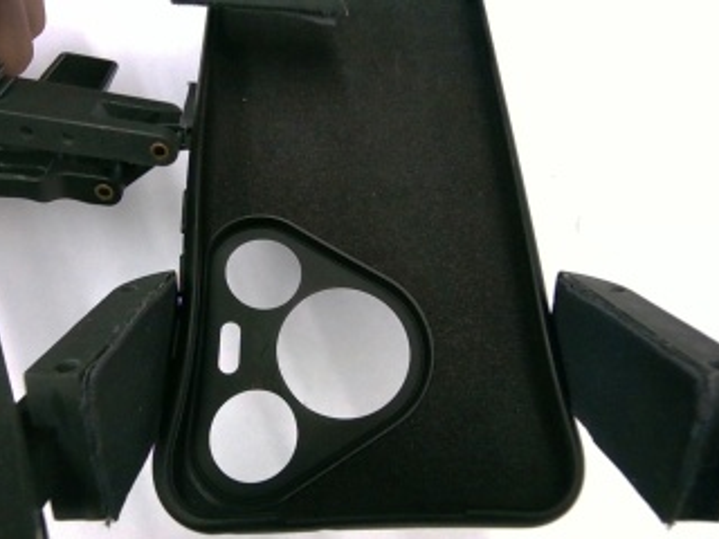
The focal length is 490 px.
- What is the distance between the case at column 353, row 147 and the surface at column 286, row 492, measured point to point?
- 8.3 cm
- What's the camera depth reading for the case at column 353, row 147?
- 12.7 cm
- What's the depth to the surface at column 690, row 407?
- 6.8 cm
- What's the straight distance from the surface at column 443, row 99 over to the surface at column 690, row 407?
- 10.2 cm
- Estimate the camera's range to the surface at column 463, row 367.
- 9.9 cm
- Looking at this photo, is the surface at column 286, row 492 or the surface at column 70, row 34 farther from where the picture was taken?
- the surface at column 70, row 34
